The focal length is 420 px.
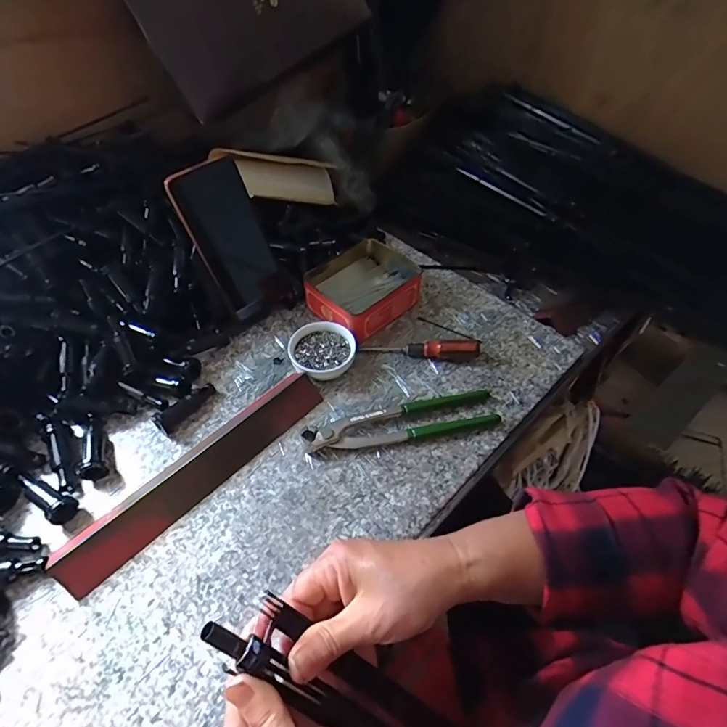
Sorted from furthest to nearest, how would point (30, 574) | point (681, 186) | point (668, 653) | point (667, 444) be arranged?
1. point (667, 444)
2. point (681, 186)
3. point (30, 574)
4. point (668, 653)

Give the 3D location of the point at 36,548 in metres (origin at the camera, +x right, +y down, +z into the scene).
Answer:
(-0.272, 0.154, 0.347)

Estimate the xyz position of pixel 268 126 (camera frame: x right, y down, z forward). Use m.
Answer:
(-0.133, -0.333, 0.587)

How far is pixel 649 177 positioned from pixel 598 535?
20.03 inches

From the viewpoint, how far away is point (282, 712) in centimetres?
22.0

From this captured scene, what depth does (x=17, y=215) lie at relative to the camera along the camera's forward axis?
0.447m

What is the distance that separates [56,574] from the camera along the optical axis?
1.050 feet

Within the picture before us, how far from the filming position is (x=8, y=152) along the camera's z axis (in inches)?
18.63

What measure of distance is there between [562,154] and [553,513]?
1.730ft

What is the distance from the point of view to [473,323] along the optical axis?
522 mm

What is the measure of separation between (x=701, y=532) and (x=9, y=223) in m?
0.682

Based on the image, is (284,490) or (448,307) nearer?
(284,490)

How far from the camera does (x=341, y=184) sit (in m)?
0.683

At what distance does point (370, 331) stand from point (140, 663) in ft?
1.183

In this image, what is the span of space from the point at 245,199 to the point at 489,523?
0.413m

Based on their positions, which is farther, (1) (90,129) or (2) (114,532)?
(1) (90,129)

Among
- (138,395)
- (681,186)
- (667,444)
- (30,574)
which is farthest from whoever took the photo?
(667,444)

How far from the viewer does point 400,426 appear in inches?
16.81

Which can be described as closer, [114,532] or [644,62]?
[114,532]

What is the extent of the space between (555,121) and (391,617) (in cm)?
69.2

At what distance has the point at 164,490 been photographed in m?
0.372

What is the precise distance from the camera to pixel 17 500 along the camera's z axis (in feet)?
1.229

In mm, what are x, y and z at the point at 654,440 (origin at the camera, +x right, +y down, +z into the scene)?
(829, 220, 1191)
